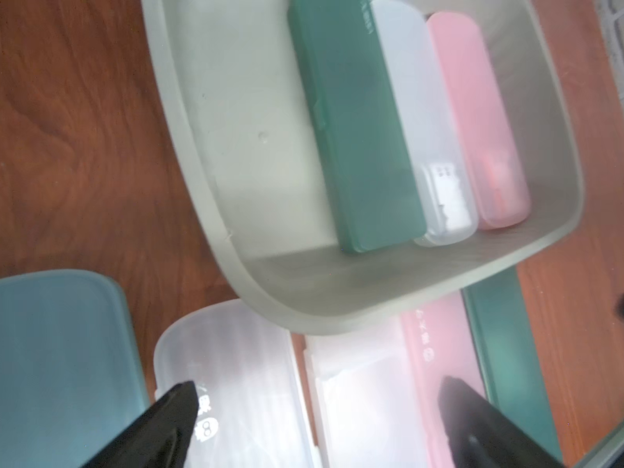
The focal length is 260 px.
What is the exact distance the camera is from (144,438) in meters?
0.07

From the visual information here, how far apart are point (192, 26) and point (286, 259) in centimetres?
15.9

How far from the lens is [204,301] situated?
16.1 centimetres

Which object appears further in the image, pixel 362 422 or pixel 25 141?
pixel 362 422

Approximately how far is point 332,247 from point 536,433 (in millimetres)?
256

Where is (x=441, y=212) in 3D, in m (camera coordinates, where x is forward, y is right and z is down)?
(0.223, 0.113, -0.017)

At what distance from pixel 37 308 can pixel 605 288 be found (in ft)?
1.92

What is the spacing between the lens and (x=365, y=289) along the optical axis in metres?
0.16

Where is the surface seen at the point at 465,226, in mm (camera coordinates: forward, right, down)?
(232, 139, -6)

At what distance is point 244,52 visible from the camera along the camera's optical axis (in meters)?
0.19

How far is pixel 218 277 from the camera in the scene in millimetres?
166

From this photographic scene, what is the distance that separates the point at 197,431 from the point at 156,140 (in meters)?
0.16

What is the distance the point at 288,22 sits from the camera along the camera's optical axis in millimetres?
212

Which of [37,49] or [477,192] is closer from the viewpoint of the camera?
[37,49]

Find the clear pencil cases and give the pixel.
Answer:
(243, 365)

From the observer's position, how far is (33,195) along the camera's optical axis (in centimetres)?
14.1

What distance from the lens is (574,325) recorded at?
12.14 inches

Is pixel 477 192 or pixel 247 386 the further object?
pixel 477 192
